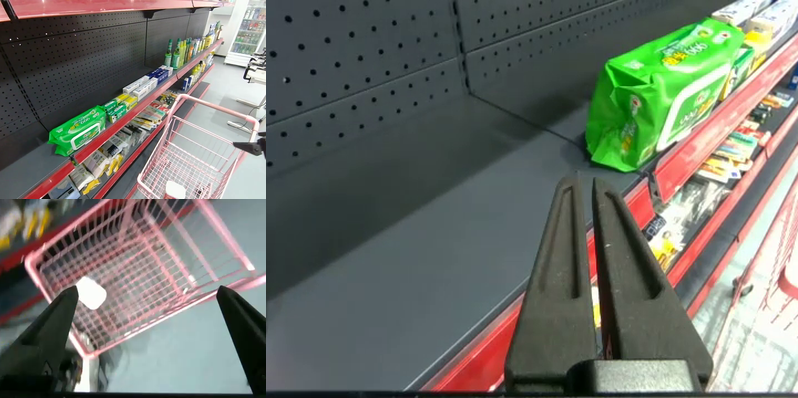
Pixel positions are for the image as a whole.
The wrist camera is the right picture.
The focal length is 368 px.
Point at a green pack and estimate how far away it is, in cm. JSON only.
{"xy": [665, 90], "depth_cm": 32.3}
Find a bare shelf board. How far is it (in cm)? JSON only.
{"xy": [416, 254], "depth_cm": 32.0}
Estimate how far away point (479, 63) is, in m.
0.555
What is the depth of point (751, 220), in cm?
143.5
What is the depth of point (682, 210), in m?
0.837
